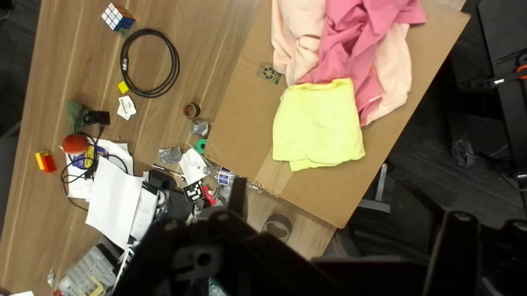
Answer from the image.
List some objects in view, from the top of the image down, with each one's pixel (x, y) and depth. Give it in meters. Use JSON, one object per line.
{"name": "Rubik's cube", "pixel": [118, 19], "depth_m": 0.918}
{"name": "peach cloth", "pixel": [297, 26], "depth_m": 0.522}
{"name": "pink cloth", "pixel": [353, 30], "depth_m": 0.490}
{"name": "peach cloth", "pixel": [392, 61], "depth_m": 0.533}
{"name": "brown tape roll", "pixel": [192, 110], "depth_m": 0.958}
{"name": "yellow folded cloth", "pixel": [315, 126], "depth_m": 0.566}
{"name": "brown cardboard sheet", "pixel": [239, 140], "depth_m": 0.668}
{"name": "green tape roll", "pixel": [201, 144], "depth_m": 0.957}
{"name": "red ball", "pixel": [73, 144], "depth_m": 1.059}
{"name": "white paper sheet", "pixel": [192, 165], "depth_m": 0.999}
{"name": "coiled black cable", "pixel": [88, 173], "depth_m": 1.131}
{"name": "white paper sheet", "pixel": [80, 188], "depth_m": 1.156}
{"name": "white paper sheet", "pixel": [114, 196], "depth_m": 1.088}
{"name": "white paper sheet", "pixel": [145, 210], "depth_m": 1.045}

